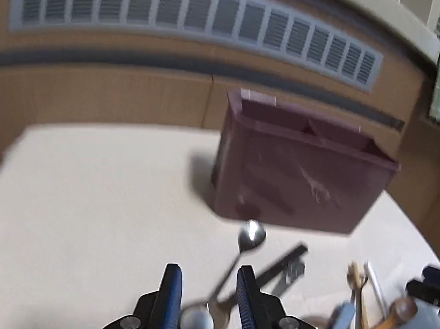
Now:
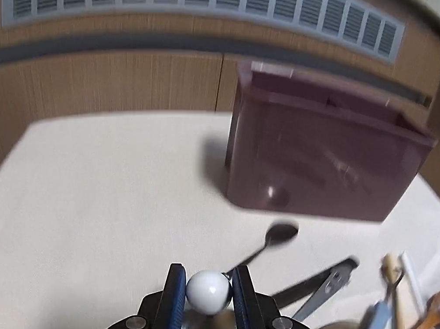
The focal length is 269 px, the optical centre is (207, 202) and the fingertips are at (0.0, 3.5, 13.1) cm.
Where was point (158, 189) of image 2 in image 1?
[152, 198]
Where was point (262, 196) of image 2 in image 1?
[246, 209]
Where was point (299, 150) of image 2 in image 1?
[279, 171]
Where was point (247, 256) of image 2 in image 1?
[232, 260]
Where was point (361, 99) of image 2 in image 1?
[337, 126]
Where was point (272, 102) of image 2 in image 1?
[258, 130]
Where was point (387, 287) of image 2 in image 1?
[353, 290]
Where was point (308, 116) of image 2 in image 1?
[289, 143]
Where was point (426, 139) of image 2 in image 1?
[392, 163]
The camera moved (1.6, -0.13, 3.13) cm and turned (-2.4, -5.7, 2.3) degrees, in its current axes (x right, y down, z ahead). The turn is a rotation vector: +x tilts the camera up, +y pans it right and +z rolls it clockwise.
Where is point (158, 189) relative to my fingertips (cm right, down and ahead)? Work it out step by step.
In image 1: (152, 198)
Lens distortion: small
Without the rotation = (152, 198) rotated by (2.4, 5.7, -2.3) degrees = (179, 189)
Shift in x = 179 - 158 = 21 px
Pixels from centre = 179 - 207 = -28 px
Depth = (focal length * move right - pixels from centre * move ahead) / shift = (269 * 1.6 - (-28) * 3.13) / 21 = (430.4 - (-87.64)) / 21 = 518.04 / 21 = 24.7 cm
Right of the camera = (x - centre x) * depth / focal length = (158 - 207) * 24.7 / 269 = -4.5 cm
Down from the camera = (y - centre y) * depth / focal length = (189 - 202) * 24.7 / 269 = -1.2 cm
Offset = (right, down, depth) - fingertips = (-4.5, -1.2, 24.7) - (0.0, 3.5, 13.1) = (-4.5, -4.7, 11.6) cm
Between the fingers? no
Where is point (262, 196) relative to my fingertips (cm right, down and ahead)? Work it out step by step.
In image 1: (246, 209)
Lens distortion: too large to triangulate
Depth by eye ~ 22.1 cm
Right of the camera = (x - centre x) * depth / focal length = (262 - 207) * 22.1 / 269 = 4.5 cm
Down from the camera = (y - centre y) * depth / focal length = (196 - 202) * 22.1 / 269 = -0.5 cm
Offset = (right, down, depth) - fingertips = (4.5, -0.5, 22.1) - (0.0, 3.5, 13.1) = (4.5, -4.0, 9.0) cm
Between the fingers? no
